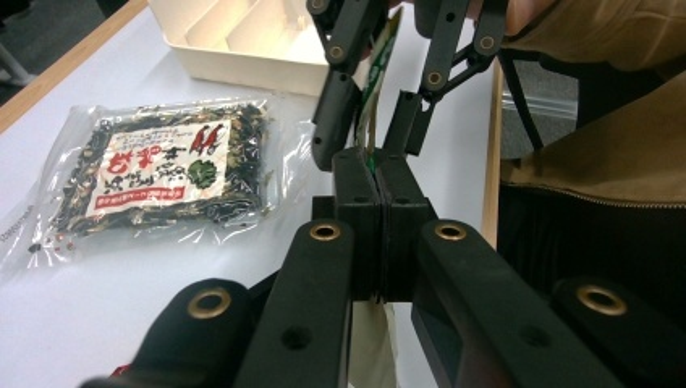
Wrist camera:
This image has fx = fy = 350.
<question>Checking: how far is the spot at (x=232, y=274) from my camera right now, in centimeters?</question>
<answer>27.5</answer>
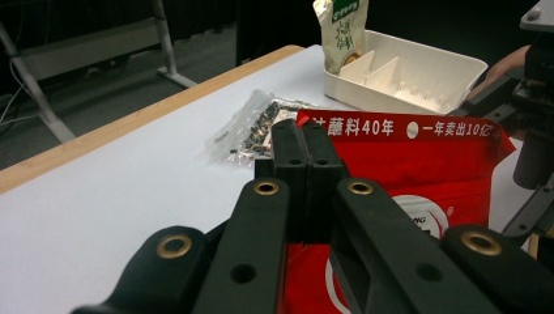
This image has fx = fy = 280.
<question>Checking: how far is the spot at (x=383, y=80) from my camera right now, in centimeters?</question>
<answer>52.6</answer>
